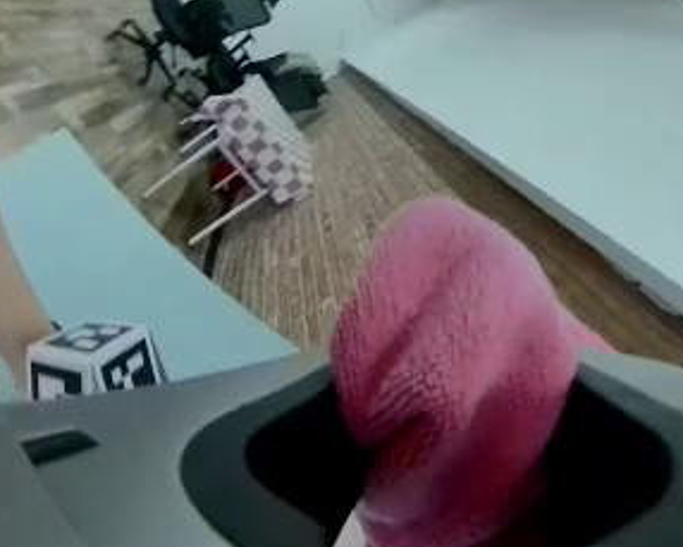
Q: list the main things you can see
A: Pink cloth, gripper, marker cube, part of an arm, light blue surface, checkered chair or stool, black chair
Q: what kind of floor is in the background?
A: Brown wood-look or brick-patterned flooring
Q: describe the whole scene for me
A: The view is tilted, with a bunched pink fuzzy cloth at the grey and black gripper in the foreground. To the left are a light blue surface, part of a bare arm and a cube with black and white markers. Behind them, a chair or stool with a checkered cover and black office-type furniture stand on a brown patterned floor near a pale wall.
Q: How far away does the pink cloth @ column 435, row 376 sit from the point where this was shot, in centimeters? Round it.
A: 7 cm
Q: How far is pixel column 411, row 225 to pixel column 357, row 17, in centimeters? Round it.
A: 444 cm
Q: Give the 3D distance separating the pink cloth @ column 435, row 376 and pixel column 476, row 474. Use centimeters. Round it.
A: 3 cm
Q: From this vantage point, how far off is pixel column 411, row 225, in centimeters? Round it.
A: 8 cm
